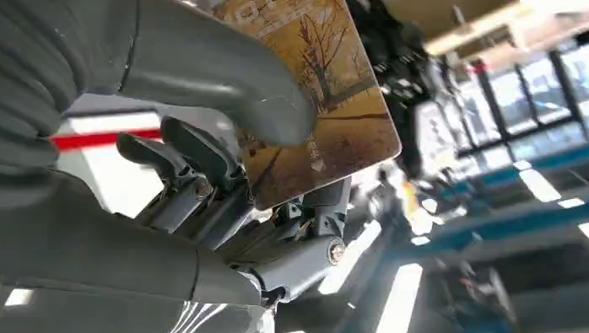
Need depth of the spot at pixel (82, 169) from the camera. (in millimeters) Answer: approx. 3028 mm
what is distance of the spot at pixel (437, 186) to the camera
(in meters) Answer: approx. 1.967 m
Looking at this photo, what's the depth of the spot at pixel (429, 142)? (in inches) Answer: approx. 72.6 in
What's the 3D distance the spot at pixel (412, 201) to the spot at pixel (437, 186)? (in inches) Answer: approx. 6.8 in
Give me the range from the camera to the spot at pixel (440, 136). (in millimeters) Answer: approx. 1866 mm
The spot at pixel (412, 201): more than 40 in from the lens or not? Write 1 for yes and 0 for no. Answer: 1
